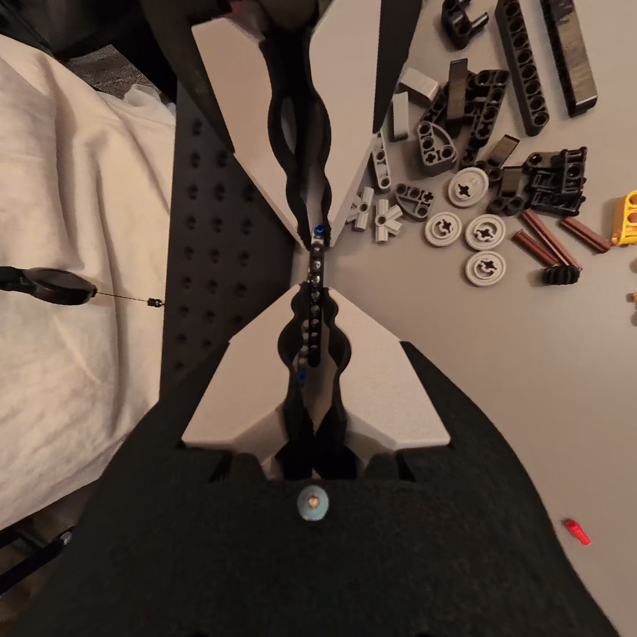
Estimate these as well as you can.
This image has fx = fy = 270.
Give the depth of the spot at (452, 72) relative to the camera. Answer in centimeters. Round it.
14 centimeters
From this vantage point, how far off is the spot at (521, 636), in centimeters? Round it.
4 centimeters
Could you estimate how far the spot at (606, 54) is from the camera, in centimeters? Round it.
13 centimeters
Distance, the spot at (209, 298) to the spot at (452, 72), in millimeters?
191 millimeters
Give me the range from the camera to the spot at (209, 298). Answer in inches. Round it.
8 inches
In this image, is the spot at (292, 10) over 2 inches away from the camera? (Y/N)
Y
